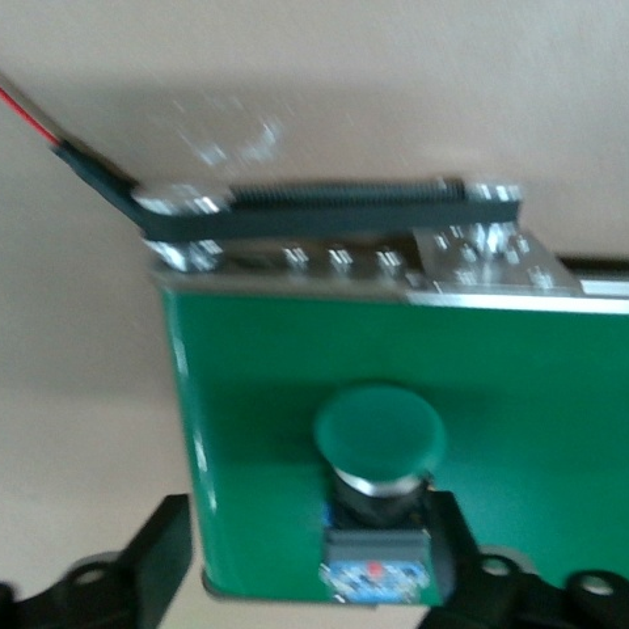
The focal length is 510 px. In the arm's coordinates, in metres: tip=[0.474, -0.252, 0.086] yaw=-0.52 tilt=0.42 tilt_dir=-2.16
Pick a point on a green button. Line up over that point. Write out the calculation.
Green button: pixel (380, 457)
Spot straight below the gripper: (316, 458)
Error right in the picture ≈ 0.022 m
Error up in the picture ≈ 0.016 m
Picture right, in the arm's axes = (cos(yaw), sin(yaw)) = (cos(-0.52), sin(-0.52)) = (0.868, -0.497)
Picture up, in the arm's axes = (-sin(yaw), cos(yaw)) = (0.497, 0.868)
Move = error right * picture right + error up * picture up = 0.022 * (0.868, -0.497) + 0.016 * (0.497, 0.868) = (0.027, 0.003) m
New position = tip + move = (0.474, -0.252) + (0.027, 0.003) = (0.501, -0.249) m
Length of the move = sqrt(0.027^2 + 0.003^2) = 0.027 m
Lined up to begin with (within 0.02 m)? 0.027 >= 0.02, so no
